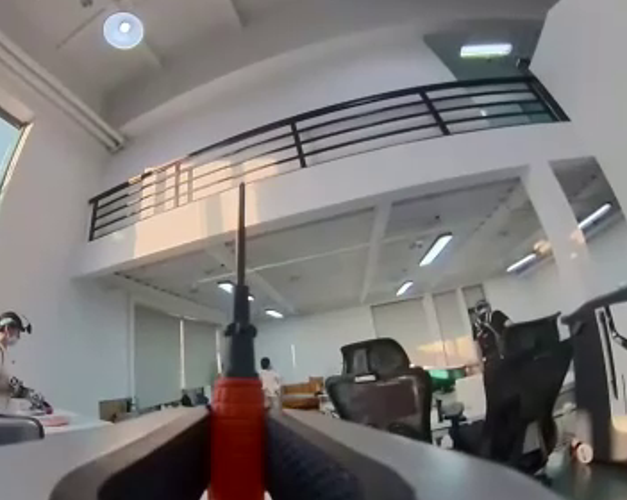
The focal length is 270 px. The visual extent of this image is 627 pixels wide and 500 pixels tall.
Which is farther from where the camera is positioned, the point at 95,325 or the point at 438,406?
the point at 95,325

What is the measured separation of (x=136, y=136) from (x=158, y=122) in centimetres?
44.6

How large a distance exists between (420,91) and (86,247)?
4558mm

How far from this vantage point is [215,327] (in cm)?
600.1

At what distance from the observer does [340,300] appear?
614.2 cm

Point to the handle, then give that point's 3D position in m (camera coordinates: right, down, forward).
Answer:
[236, 452], at (-0.025, 0.075, 0.081)

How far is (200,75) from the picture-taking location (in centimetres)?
346.7

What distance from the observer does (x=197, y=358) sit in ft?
17.27

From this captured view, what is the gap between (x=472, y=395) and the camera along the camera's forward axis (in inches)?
148.80

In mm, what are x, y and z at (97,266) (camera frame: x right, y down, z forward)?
(-2626, 170, 2625)

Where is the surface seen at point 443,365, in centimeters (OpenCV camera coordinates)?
(310.7, 255.5, 591.9)

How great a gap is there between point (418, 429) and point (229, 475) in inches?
51.68

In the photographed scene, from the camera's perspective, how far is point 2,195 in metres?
1.80

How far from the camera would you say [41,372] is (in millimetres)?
1847

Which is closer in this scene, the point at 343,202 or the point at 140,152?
the point at 343,202

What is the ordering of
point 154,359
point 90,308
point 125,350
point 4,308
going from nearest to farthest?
point 4,308 → point 90,308 → point 125,350 → point 154,359

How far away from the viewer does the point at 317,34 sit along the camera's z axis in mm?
3369

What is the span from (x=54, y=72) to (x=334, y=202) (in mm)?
4601
